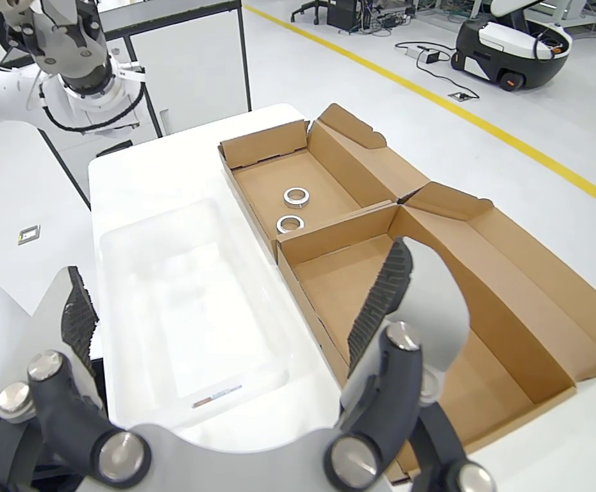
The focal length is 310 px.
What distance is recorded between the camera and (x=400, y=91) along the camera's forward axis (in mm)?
2388

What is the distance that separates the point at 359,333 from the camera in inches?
3.84

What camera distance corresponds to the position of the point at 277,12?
12.496ft

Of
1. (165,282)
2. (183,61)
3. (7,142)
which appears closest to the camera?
(165,282)

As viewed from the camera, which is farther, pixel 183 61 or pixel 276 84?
pixel 276 84

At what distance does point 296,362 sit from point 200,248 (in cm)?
26.5

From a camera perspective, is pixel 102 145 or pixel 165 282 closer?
pixel 165 282

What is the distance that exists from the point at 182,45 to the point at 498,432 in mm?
1163

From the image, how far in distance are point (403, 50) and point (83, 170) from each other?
9.573 ft

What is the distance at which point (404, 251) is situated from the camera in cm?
9.9

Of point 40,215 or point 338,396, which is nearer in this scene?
point 338,396

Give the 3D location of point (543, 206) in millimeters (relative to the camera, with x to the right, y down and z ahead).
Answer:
(1170, -190, 1619)

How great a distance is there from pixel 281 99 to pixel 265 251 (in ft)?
7.117

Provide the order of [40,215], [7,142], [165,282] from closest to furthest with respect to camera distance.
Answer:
1. [165,282]
2. [40,215]
3. [7,142]

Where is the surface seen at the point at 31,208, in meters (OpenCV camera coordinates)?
(-1.573, -0.227, 1.576)

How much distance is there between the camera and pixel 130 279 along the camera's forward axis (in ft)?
1.632

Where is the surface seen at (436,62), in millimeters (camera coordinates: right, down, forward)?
(1139, -1519, 2697)

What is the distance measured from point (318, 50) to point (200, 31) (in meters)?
2.417

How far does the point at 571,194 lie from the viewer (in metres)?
1.672

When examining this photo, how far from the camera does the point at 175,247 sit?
1.790 ft

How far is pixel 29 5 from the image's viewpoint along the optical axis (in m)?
0.206

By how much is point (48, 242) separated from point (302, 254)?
1.579m

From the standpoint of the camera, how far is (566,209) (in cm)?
160.3
